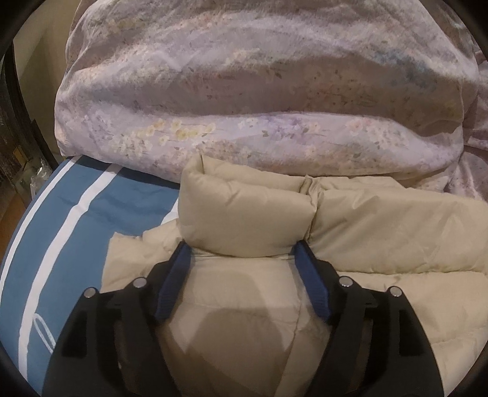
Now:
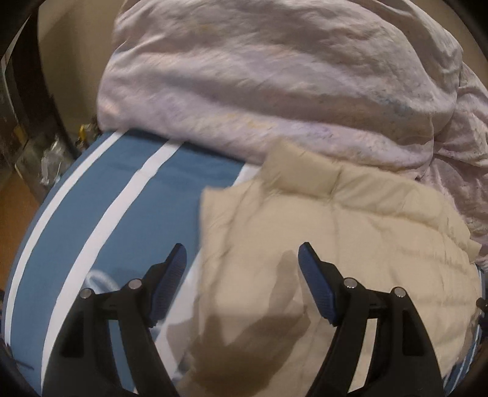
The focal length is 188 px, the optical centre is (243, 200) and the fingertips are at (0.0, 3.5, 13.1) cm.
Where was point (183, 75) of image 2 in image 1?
[104, 85]
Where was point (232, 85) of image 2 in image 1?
[149, 83]
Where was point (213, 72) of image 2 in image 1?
[129, 73]
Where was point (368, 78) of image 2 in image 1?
[352, 25]
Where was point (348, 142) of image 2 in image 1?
[336, 139]
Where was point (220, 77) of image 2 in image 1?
[137, 77]
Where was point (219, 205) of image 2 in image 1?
[124, 262]
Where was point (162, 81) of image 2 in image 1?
[90, 98]
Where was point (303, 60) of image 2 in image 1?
[240, 21]
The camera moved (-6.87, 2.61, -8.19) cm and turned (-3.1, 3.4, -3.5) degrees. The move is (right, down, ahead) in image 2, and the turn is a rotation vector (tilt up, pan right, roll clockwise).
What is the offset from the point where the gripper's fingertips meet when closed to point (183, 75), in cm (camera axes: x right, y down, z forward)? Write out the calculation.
Same point in image 1: (104, 85)
Lens distortion: too large to triangulate
Depth by eye: about 19.6 cm
Right of the camera: about -7.8 cm
Down from the camera: about -16.3 cm
Offset = (right, down, depth) - fingertips = (-7.8, -16.3, 19.6) - (0.0, 3.5, 13.1) = (-7.8, -19.8, 6.5) cm
If I closed now, would that point be between the fingertips? no
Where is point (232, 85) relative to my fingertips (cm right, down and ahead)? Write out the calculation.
Same point in image 1: (149, 83)
Lens distortion: too large to triangulate
Depth by eye: about 19.7 cm
Right of the camera: about -1.3 cm
Down from the camera: about -13.9 cm
Offset = (right, down, depth) - fingertips = (-1.3, -13.9, 19.7) - (0.0, 3.5, 13.1) = (-1.3, -17.4, 6.6) cm
If I closed now, would that point be between the fingertips? no
